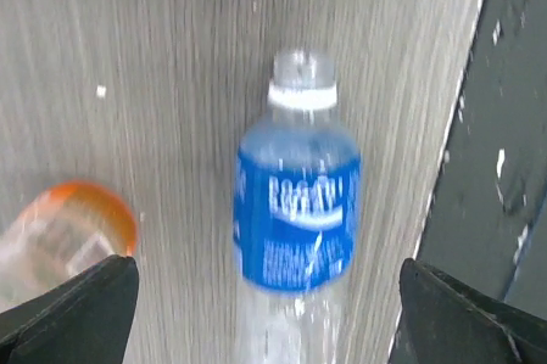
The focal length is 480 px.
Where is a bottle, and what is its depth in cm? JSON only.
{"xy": [297, 168], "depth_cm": 21.2}
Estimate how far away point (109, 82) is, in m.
0.259
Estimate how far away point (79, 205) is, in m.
0.266
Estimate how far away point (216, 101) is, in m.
0.259
